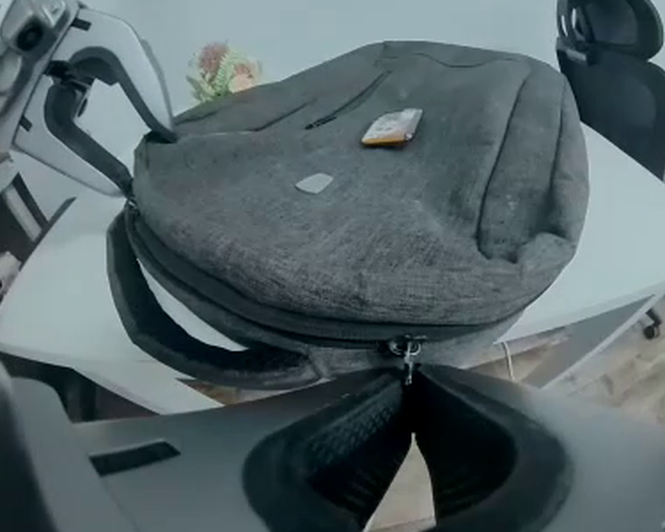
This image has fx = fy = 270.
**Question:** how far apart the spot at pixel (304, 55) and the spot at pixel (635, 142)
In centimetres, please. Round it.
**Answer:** 83 centimetres

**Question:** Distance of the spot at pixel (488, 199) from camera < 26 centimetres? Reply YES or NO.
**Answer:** YES

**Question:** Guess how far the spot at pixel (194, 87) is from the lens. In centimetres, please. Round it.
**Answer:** 45 centimetres

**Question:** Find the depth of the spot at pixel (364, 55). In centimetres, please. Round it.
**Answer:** 32 centimetres

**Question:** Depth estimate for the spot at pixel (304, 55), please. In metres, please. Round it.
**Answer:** 0.62 metres

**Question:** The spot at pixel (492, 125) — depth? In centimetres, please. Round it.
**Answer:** 14 centimetres

